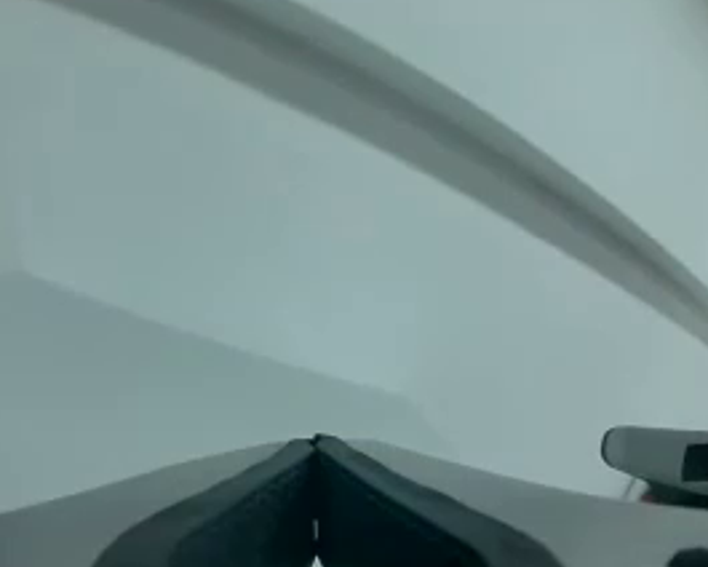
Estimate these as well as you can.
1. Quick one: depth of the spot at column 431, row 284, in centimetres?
Approximately 112.2 centimetres.
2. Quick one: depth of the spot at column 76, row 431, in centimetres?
Approximately 39.4 centimetres.
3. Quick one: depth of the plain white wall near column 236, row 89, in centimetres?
Approximately 83.2 centimetres.
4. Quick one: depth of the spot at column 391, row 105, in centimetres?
Approximately 98.0 centimetres.
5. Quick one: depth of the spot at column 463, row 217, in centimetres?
Approximately 112.2 centimetres.
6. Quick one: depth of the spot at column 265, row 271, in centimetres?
Approximately 94.3 centimetres.
